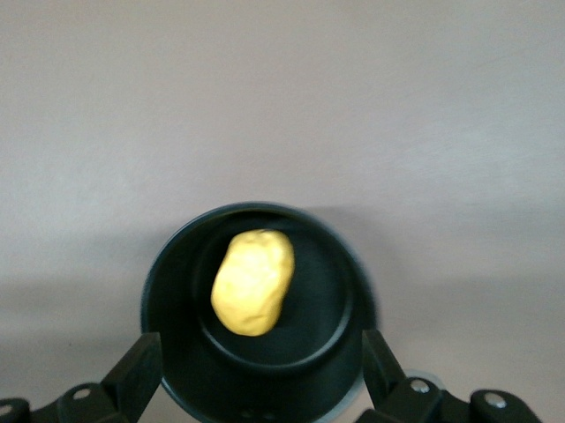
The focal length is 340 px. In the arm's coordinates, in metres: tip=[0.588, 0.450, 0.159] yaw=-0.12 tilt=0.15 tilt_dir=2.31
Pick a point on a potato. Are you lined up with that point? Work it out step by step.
Potato: at (252, 283)
Where the gripper would land: (286, 283)
Error right in the image ≈ -0.025 m
Error up in the image ≈ 0.001 m
Image right, in the arm's axes = (cos(yaw), sin(yaw)) = (cos(-0.12), sin(-0.12)) = (0.993, -0.120)
Image up, in the arm's axes = (-sin(yaw), cos(yaw)) = (0.120, 0.993)
Move = error right · image right + error up · image up = -0.025 · (0.993, -0.120) + 0.001 · (0.120, 0.993) = (-0.025, 0.004) m
Goal = tip + move = (0.588, 0.450) + (-0.025, 0.004) = (0.563, 0.454) m
Length of the move = √((-0.025)² + 0.004²) = 0.025 m
Lined up (within 0.02 m)? 0.025 ≥ 0.02, so no
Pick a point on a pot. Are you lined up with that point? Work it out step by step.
Pot: at (172, 309)
Where the gripper would land: (286, 283)
Error right in the image ≈ -0.097 m
Error up in the image ≈ -0.025 m
Image right, in the arm's axes = (cos(yaw), sin(yaw)) = (cos(-0.12), sin(-0.12)) = (0.993, -0.120)
Image up, in the arm's axes = (-sin(yaw), cos(yaw)) = (0.120, 0.993)
Move = error right · image right + error up · image up = -0.097 · (0.993, -0.120) + (-0.025) · (0.120, 0.993) = (-0.099, -0.013) m
Goal = tip + move = (0.588, 0.450) + (-0.099, -0.013) = (0.489, 0.437) m
Length of the move = √((-0.099)² + (-0.013)²) = 0.100 m
Lined up (within 0.02 m)? 0.100 ≥ 0.02, so no
